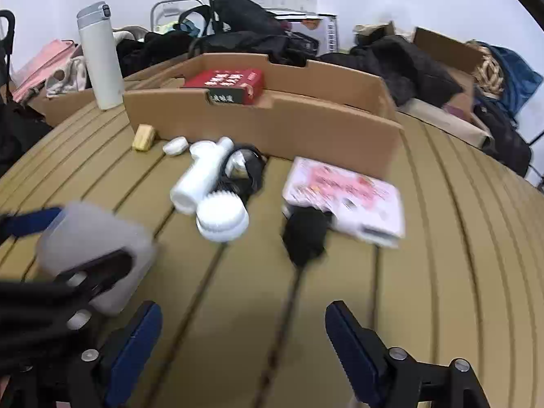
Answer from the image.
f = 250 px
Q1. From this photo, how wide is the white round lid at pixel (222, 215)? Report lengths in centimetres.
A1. Around 3.9 centimetres

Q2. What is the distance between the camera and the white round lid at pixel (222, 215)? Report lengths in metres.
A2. Around 0.185 metres

